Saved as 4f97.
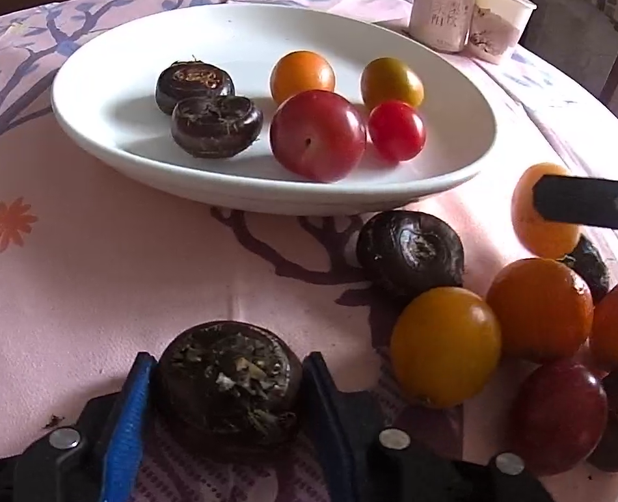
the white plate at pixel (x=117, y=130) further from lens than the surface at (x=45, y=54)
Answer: No.
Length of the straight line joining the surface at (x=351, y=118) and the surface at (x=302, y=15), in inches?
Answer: 7.8
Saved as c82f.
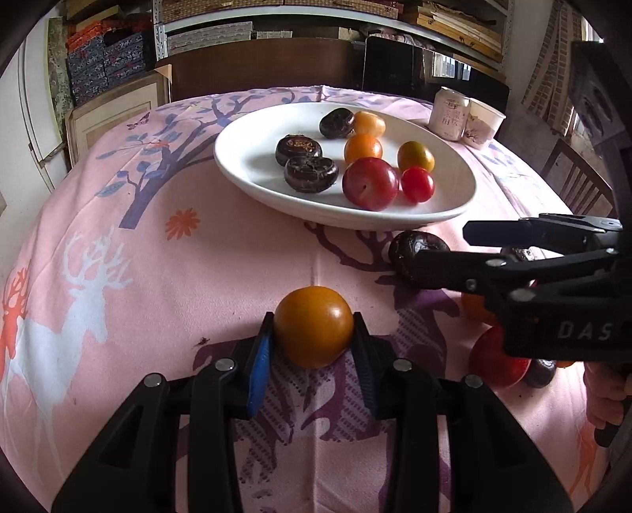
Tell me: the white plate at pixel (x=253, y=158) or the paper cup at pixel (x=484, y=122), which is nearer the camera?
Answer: white plate
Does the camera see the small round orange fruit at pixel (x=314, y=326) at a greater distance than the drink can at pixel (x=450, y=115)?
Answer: No.
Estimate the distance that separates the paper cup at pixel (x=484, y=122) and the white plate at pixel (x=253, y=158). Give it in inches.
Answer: 14.9
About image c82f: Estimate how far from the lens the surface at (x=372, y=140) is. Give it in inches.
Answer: 7.8
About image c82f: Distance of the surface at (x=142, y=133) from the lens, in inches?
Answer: 11.9
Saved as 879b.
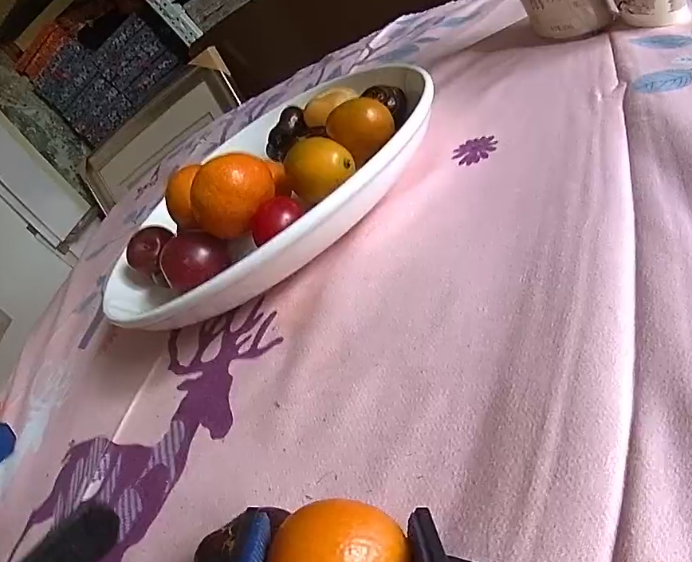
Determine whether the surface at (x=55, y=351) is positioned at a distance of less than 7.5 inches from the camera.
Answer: No.
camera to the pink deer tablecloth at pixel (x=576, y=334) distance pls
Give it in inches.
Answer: 5.4
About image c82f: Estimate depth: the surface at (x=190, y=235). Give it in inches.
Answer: 6.5
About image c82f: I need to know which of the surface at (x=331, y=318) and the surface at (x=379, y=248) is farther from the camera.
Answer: surface at (x=379, y=248)
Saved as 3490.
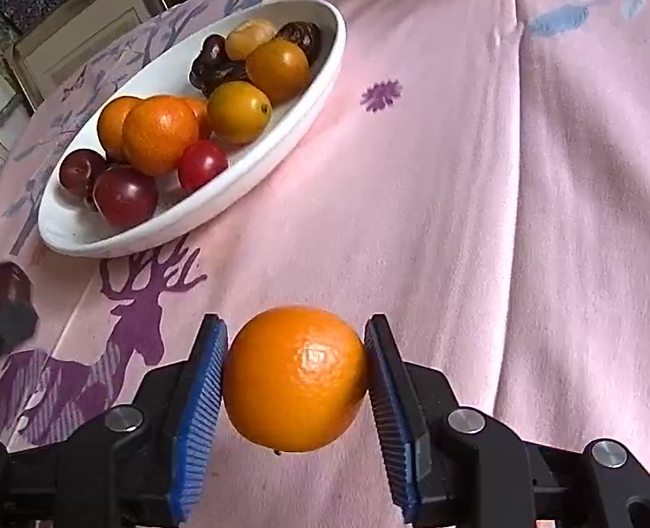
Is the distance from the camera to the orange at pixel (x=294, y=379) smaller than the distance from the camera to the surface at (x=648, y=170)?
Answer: Yes.
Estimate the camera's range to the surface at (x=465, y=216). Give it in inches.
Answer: 7.4
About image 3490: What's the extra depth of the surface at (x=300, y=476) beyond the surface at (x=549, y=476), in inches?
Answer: 3.3
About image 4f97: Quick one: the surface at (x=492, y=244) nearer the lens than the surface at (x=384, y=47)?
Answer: Yes.
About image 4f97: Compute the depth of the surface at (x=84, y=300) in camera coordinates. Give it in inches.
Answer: 5.1
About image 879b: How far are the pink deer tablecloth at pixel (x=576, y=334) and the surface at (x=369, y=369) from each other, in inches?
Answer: 3.0
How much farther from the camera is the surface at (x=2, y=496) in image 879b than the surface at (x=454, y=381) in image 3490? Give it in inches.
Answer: 5.8
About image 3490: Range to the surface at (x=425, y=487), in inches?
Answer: 2.9
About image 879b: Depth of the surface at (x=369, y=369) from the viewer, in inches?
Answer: 7.0
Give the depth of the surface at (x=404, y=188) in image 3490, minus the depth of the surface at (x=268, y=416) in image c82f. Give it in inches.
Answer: 4.7
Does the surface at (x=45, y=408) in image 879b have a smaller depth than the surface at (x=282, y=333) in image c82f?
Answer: No.
